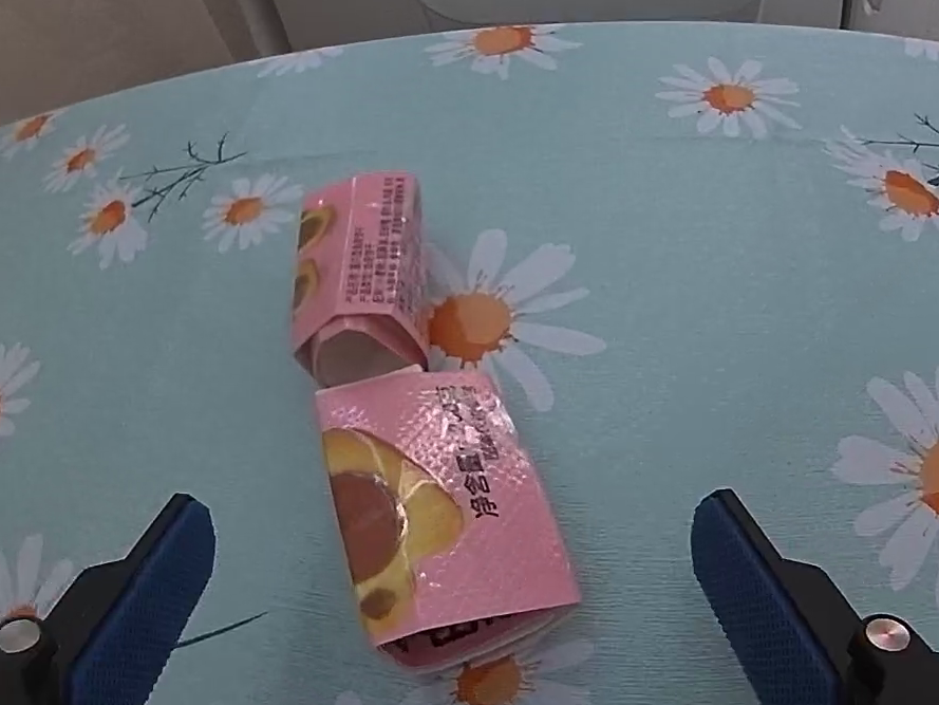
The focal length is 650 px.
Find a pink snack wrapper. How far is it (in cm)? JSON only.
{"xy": [448, 527], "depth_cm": 11.2}
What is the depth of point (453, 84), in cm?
25.0
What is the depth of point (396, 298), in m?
0.144
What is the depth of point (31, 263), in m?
0.247
